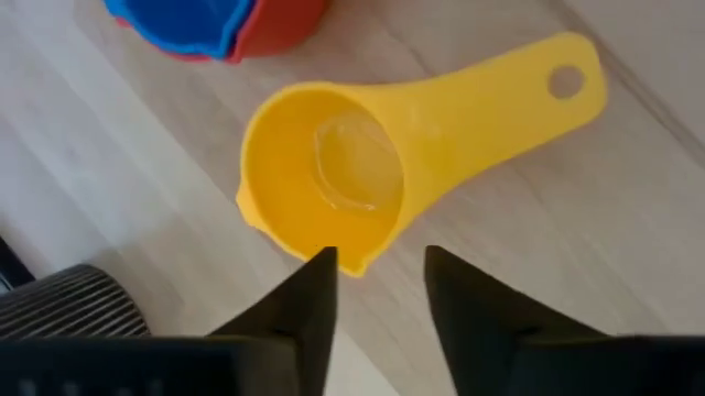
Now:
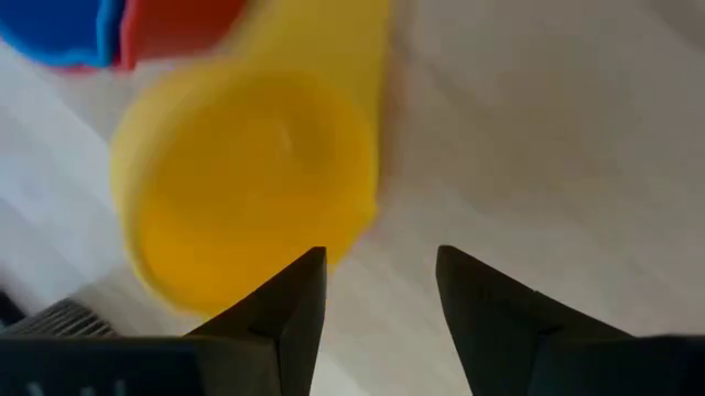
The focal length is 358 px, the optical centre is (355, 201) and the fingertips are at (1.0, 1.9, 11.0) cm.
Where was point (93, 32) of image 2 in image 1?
[218, 33]
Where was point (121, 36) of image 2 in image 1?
[238, 39]
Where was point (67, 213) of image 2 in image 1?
[105, 181]
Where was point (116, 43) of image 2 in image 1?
[232, 43]
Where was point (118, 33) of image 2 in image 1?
[236, 37]
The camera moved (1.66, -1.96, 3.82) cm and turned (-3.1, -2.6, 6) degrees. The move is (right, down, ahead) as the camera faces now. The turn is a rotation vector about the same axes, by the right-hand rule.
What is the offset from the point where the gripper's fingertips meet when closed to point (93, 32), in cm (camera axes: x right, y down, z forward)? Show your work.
Match in image 1: (218, 33)
Lens distortion: small
Corrected for the turn = (218, 33) rotated by (3.1, 2.6, -6) degrees = (215, 27)
Disparity in x = 215 − 93 = 122 px
Pixels from centre = 215 − 355 = -140 px
Depth = (focal length × move right − pixels from centre × move ahead) / disparity = (358 × 1.66 − (-140) × 3.82) / 122 = (594.28 − (-534.8)) / 122 = 1129.08 / 122 = 9.3 cm
Right of the camera = (x − centre x) × depth / focal length = (93 − 355) × 9.3 / 358 = -6.8 cm
Down from the camera = (y − centre y) × depth / focal length = (32 − 201) × 9.3 / 358 = -4.4 cm
From the fingertips = (right, down, depth) − fingertips = (-6.8, -4.4, 9.3) − (1.0, 1.9, 11.0) = (-7.8, -6.3, -1.7) cm
Is that point where the fingertips would close? no
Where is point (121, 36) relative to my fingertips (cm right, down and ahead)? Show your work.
Match in image 1: (238, 39)
Lens distortion: small
Corrected for the turn = (238, 39) rotated by (3.1, 2.6, -6) degrees = (236, 30)
Disparity in x = 236 − 121 = 115 px
Pixels from centre = 236 − 355 = -119 px
Depth = (focal length × move right − pixels from centre × move ahead) / disparity = (358 × 1.66 − (-119) × 3.82) / 115 = (594.28 − (-454.58)) / 115 = 1048.86 / 115 = 9.1 cm
Right of the camera = (x − centre x) × depth / focal length = (121 − 355) × 9.1 / 358 = -5.9 cm
Down from the camera = (y − centre y) × depth / focal length = (36 − 201) × 9.1 / 358 = -4.2 cm
From the fingertips = (right, down, depth) − fingertips = (-5.9, -4.2, 9.1) − (1.0, 1.9, 11.0) = (-6.9, -6.1, -1.9) cm
Is that point where the fingertips would close? no
